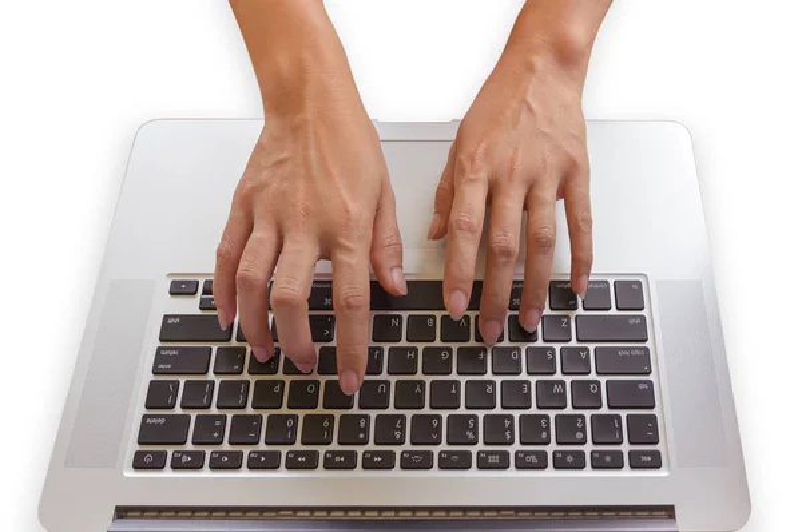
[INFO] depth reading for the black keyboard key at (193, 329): 580 millimetres.
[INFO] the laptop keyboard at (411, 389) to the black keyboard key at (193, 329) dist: 129 millimetres.
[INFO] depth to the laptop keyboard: 554 millimetres.
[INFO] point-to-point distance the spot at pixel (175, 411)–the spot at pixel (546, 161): 248 millimetres.
